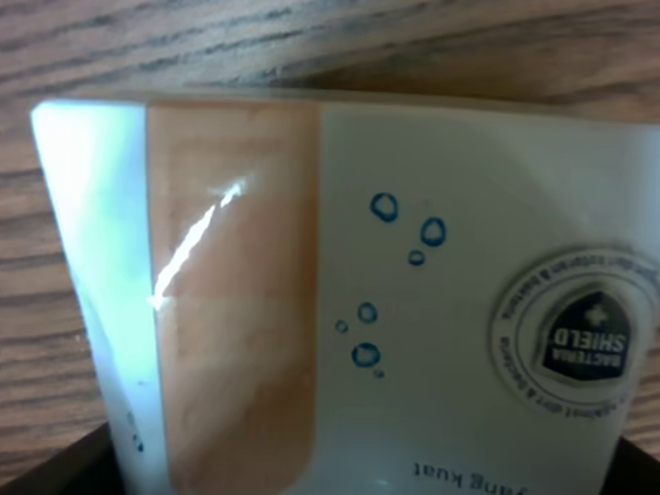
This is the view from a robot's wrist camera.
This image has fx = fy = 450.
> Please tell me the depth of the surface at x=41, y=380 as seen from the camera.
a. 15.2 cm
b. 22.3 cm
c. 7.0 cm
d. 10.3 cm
d
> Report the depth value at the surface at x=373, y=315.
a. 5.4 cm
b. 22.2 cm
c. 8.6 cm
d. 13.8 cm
a
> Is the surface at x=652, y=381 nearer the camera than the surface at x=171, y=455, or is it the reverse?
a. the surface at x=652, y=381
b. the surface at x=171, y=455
b
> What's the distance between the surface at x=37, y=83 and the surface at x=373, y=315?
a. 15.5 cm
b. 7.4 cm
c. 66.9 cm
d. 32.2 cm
b
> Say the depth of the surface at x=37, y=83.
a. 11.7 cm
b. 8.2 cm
b
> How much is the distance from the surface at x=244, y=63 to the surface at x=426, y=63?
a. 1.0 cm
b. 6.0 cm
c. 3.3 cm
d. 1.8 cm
c
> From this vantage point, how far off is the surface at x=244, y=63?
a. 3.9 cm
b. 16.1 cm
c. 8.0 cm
c
